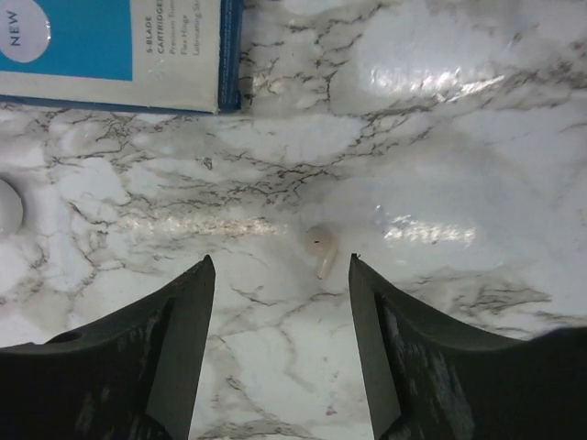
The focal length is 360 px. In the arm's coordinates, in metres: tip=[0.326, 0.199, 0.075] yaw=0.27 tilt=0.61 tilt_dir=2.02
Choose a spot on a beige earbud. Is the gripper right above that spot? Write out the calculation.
Beige earbud: pixel (321, 242)
Spot straight below the gripper: (298, 228)
Gap right in the image ≈ 0.013 m
Gap up in the image ≈ -0.009 m
Image right, in the arm's axes = (cos(yaw), sin(yaw)) = (cos(0.27), sin(0.27)) = (0.964, 0.267)
Image up, in the arm's axes = (-sin(yaw), cos(yaw)) = (-0.267, 0.964)
Move = gap right · image right + gap up · image up = 0.013 · (0.964, 0.267) + (-0.009) · (-0.267, 0.964) = (0.015, -0.005) m
Goal = tip + move = (0.326, 0.199) + (0.015, -0.005) = (0.341, 0.194) m
Distance to move = √(0.015² + (-0.005)²) = 0.016 m
Lined up (within 0.02 m)? 0.016 < 0.02, so yes
